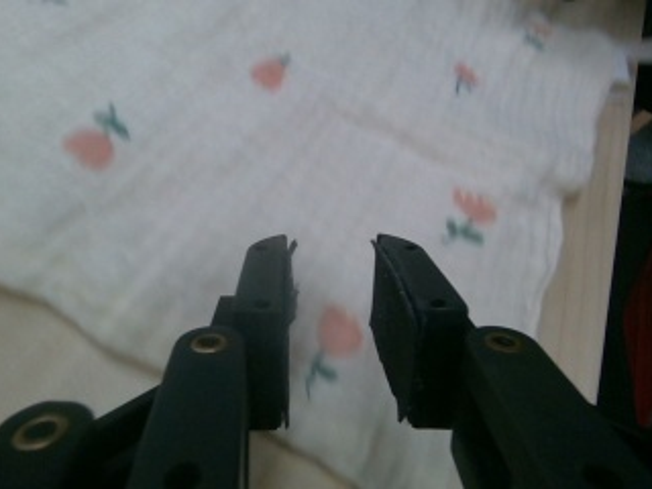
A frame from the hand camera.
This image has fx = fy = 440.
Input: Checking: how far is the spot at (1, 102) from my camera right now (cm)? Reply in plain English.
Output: Roughly 14.2 cm.
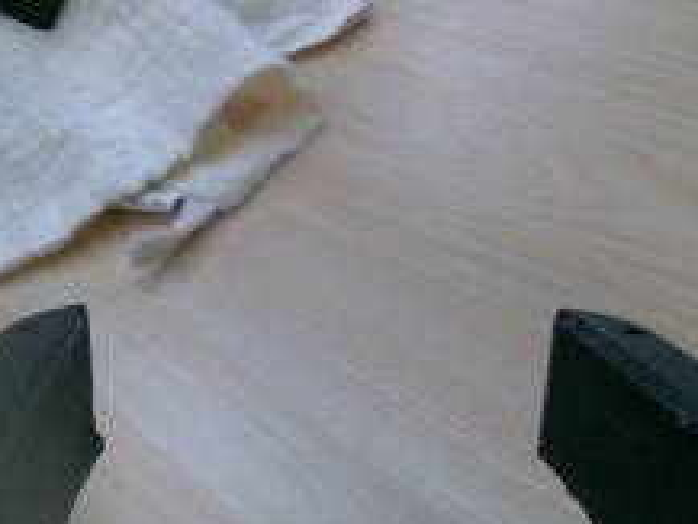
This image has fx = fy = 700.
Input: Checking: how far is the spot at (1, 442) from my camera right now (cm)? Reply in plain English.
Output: Roughly 6.4 cm.
